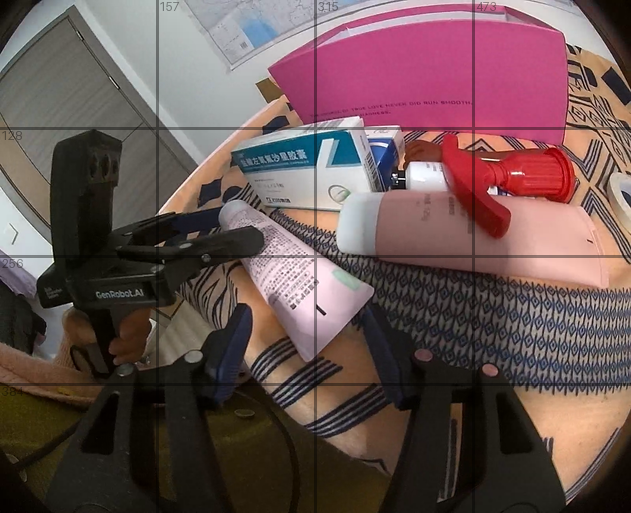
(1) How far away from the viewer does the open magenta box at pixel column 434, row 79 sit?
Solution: 14.1 centimetres
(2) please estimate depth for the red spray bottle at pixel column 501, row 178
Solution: 9.6 centimetres
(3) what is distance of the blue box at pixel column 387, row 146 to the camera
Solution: 16.1 centimetres
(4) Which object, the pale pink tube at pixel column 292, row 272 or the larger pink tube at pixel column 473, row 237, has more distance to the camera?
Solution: The pale pink tube
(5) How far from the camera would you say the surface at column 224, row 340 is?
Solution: 8.4 centimetres
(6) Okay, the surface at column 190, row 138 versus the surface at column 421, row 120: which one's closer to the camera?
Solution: The surface at column 421, row 120
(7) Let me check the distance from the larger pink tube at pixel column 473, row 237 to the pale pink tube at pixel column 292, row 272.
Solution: 10.0 centimetres
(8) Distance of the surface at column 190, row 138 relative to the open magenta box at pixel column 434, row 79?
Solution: 140.7 centimetres
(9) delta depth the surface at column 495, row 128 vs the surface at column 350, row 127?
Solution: 2.1 centimetres
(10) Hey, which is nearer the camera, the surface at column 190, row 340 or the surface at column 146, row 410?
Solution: The surface at column 146, row 410
